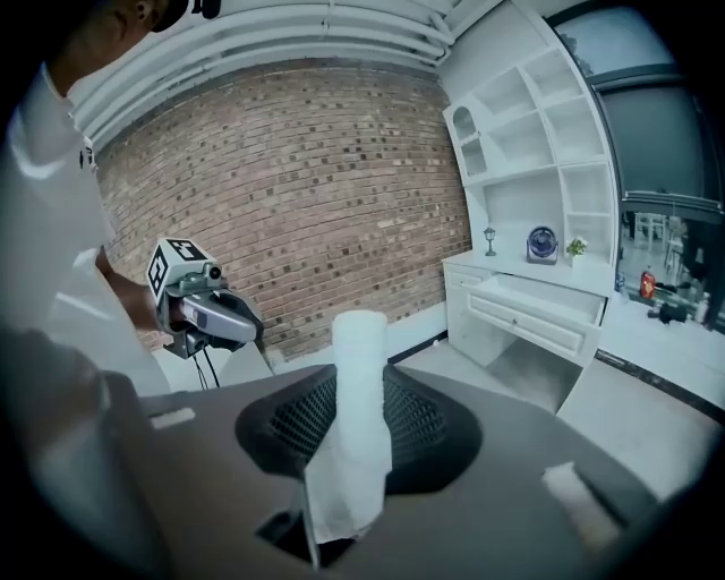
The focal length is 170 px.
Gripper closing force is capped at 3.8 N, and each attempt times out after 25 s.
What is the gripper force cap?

The gripper closing force is capped at 3.8 N.

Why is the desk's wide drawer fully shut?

It isn't shut; it's pulled open

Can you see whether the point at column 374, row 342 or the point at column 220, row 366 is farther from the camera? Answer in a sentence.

Of the point at column 374, row 342 and the point at column 220, row 366, the camera is farther from the point at column 220, row 366.

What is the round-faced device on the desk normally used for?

Blowing air to cool people

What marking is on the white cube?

Black-and-white square tag patterns

